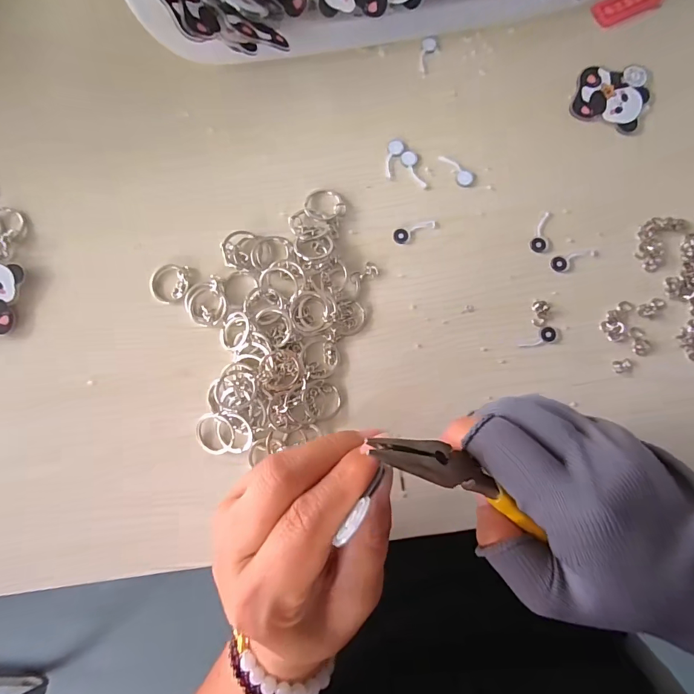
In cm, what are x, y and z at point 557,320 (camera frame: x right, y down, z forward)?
(13.1, -1.7, 25.4)

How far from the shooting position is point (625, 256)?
259 mm

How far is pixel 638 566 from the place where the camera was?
0.143 meters

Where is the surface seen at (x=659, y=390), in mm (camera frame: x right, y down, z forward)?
(192, 27, 251)

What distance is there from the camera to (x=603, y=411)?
247mm

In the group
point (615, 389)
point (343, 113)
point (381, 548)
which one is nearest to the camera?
point (381, 548)

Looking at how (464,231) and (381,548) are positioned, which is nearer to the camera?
(381,548)

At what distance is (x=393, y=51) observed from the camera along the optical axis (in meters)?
0.282

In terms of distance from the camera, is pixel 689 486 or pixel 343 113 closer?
pixel 689 486

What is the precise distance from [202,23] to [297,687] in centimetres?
36.2

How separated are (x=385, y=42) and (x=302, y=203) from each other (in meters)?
0.130

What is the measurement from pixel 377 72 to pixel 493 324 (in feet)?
0.629

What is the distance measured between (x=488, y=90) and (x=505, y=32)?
1.78 inches

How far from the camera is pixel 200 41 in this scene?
0.243 metres

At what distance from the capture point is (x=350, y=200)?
0.267 metres

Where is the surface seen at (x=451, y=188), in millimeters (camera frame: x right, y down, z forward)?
(69, -105, 268)

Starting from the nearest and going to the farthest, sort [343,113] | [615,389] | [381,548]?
[381,548]
[615,389]
[343,113]

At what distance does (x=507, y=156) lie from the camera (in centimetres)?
26.9

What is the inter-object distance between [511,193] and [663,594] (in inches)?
8.86

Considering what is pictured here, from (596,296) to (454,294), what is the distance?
0.088 metres

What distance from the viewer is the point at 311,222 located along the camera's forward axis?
0.262 metres

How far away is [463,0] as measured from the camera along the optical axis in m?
0.281
